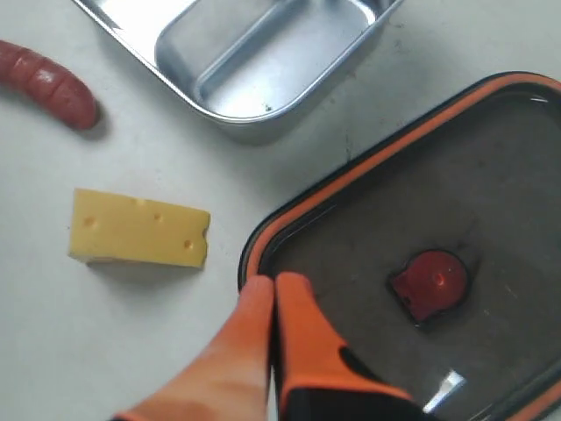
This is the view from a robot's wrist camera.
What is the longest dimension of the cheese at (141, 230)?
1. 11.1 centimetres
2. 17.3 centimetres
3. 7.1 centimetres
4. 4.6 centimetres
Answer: 3
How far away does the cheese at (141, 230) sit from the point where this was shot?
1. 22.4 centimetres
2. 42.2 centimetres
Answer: 1
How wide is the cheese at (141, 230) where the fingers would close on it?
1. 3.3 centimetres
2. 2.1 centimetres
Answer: 1
